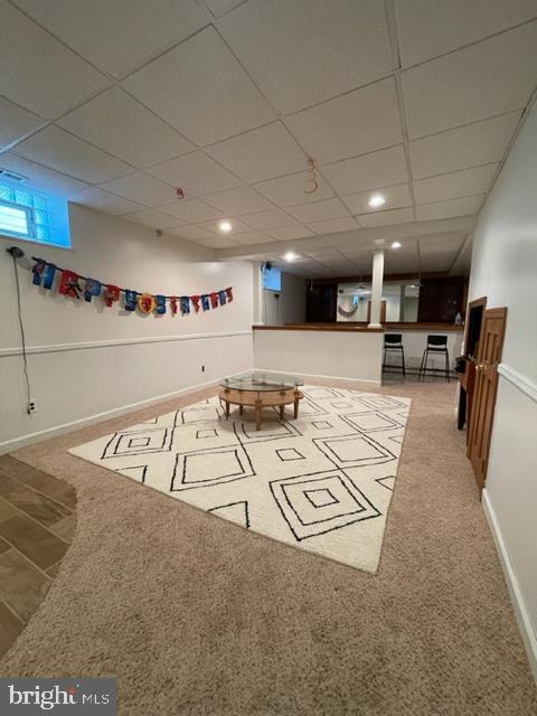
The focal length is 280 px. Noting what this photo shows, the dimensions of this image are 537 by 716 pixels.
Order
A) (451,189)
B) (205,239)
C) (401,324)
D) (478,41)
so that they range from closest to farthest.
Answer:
1. (478,41)
2. (451,189)
3. (205,239)
4. (401,324)

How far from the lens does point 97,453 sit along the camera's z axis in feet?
7.91

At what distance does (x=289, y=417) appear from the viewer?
3.28m

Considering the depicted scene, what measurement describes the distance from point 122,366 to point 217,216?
83.7 inches

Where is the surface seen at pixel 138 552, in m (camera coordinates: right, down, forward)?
(-0.67, 1.00, 1.43)

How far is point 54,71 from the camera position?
1.32 metres

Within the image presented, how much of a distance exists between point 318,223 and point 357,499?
3108 millimetres

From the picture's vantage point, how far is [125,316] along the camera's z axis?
3.40 meters

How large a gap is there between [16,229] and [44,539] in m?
2.64

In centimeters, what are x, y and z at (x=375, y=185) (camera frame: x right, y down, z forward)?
(95, -154, 247)

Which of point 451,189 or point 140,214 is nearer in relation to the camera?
point 451,189

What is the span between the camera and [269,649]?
101cm

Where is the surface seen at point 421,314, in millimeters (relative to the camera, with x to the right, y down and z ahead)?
(3921, -1106, 7121)

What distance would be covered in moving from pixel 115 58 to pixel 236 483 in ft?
7.93

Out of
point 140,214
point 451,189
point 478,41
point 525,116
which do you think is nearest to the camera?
point 478,41

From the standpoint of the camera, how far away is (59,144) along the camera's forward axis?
1888mm

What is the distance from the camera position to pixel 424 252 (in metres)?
4.68

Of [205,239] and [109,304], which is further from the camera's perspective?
[205,239]

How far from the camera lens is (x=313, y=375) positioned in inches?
211

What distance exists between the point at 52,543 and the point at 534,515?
2.27 meters

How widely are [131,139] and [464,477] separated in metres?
3.34

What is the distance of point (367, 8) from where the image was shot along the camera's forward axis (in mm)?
1049

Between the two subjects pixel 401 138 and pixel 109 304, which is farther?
pixel 109 304
